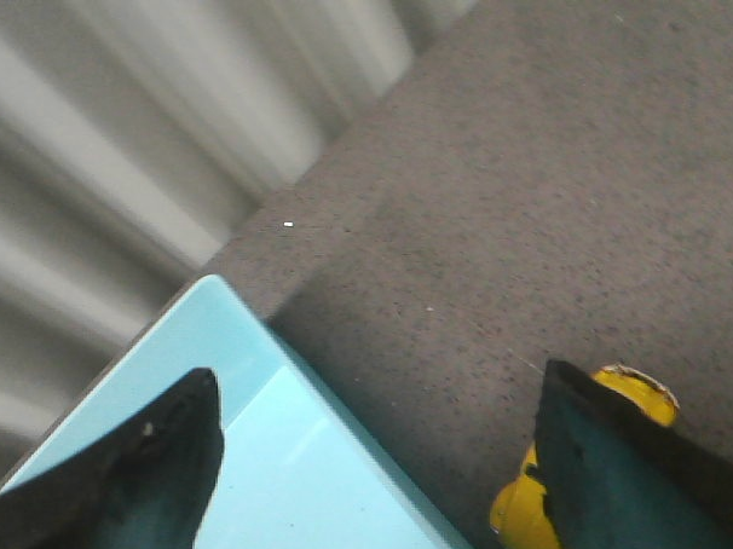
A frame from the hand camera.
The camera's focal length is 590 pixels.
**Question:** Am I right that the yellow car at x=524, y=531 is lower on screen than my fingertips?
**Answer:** Yes

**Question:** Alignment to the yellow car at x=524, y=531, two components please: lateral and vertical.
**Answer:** Right by 69 mm; down by 132 mm

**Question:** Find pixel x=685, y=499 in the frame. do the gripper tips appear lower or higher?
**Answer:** Higher

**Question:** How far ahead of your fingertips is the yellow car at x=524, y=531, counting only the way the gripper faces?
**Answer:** 110 mm

